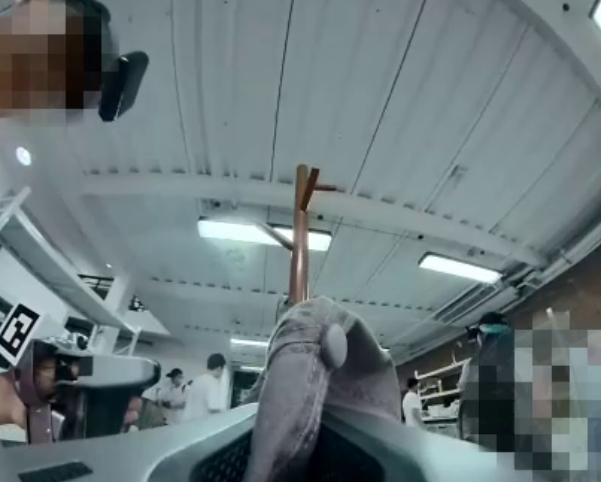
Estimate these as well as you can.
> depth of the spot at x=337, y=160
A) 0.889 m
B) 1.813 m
B
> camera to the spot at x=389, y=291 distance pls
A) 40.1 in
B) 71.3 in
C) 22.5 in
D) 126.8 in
D
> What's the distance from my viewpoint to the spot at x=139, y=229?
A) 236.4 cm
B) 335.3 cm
A
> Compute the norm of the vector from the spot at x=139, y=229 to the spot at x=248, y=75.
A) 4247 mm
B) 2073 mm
B
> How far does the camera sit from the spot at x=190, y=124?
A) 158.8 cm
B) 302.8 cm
A
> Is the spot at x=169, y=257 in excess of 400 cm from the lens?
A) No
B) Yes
A
